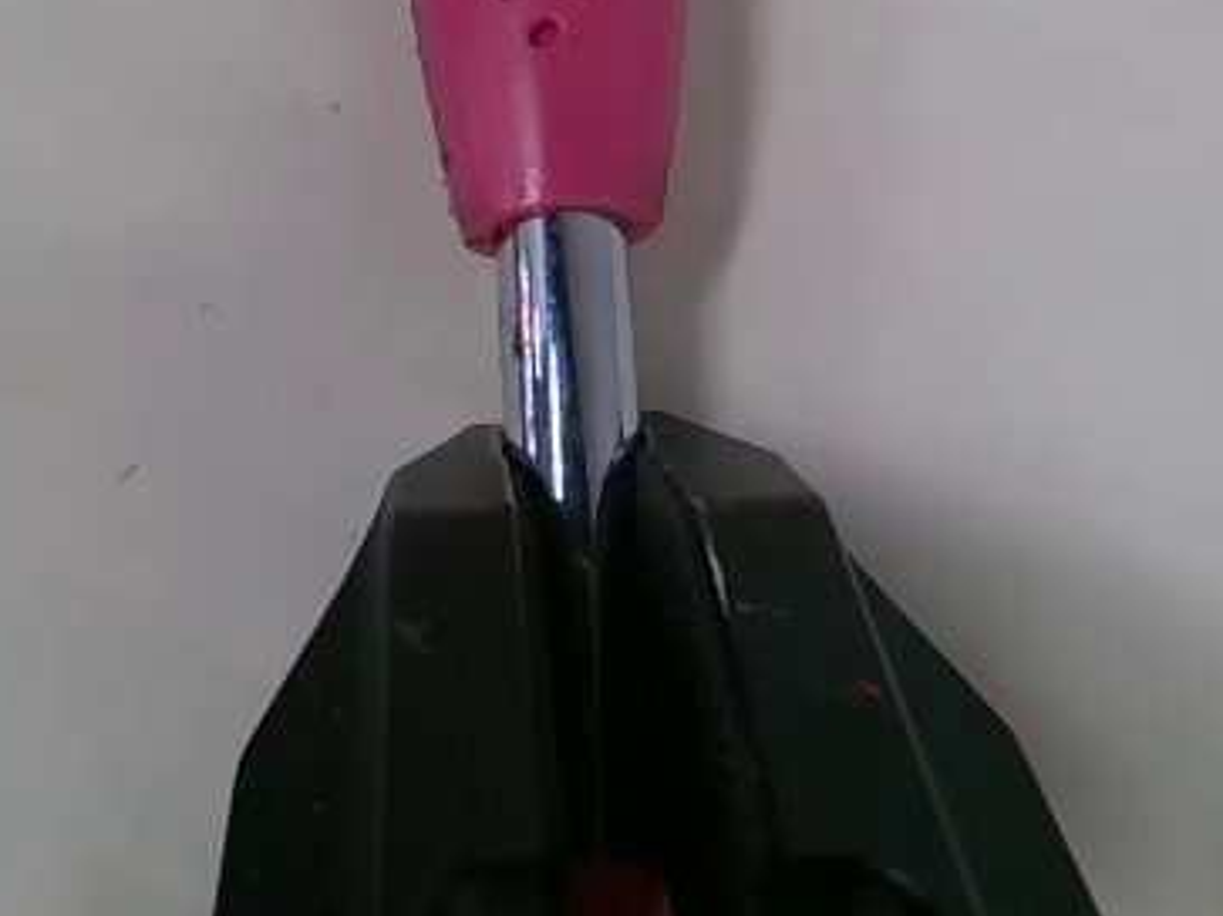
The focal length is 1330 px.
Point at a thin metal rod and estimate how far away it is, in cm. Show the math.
Position in the image: (564, 264)
Edge pixels: (557, 217), (579, 526)
Apparent size = sqrt((579 - 557)**2 + (526 - 217)**2) = 310 px
Physical size ~ 2.2 cm
Depth = focal length * physical size / apparent size = 1330 * 2.2 / 310 = 9.4 cm
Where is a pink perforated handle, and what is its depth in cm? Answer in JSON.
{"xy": [550, 5], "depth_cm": 9.9}
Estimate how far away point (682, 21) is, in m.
0.10
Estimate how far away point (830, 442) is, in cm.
9.9
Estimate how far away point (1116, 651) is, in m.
0.09
